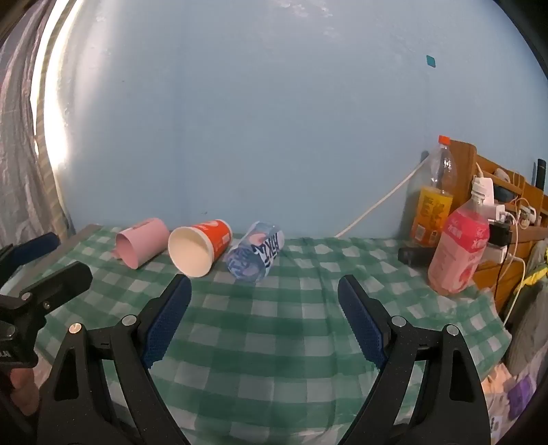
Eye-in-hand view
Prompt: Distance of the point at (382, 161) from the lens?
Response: 39.9 centimetres

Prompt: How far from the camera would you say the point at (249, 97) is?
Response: 36.4 centimetres

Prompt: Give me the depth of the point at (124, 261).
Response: 33.8 centimetres

